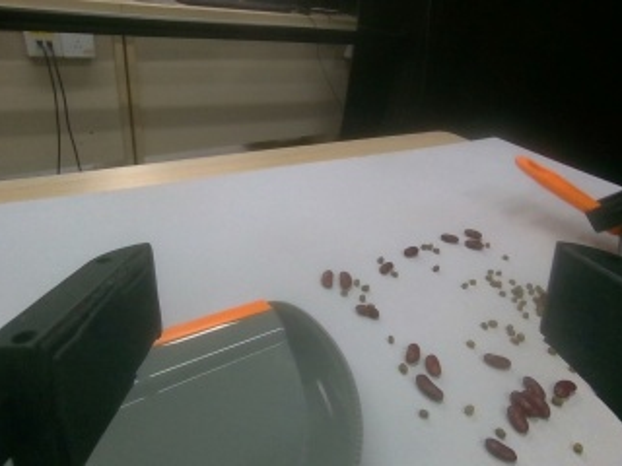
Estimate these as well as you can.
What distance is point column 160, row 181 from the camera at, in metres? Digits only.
0.466
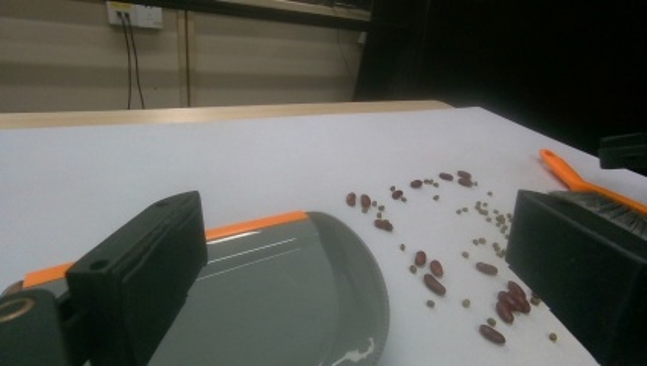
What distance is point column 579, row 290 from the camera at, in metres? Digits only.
0.068
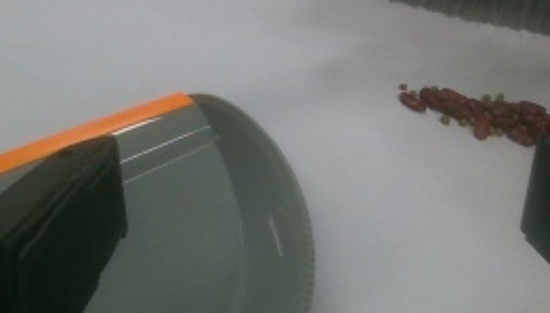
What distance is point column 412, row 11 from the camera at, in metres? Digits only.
0.344
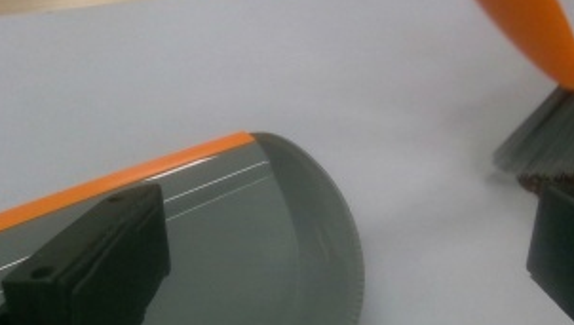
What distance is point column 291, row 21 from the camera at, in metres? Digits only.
0.370
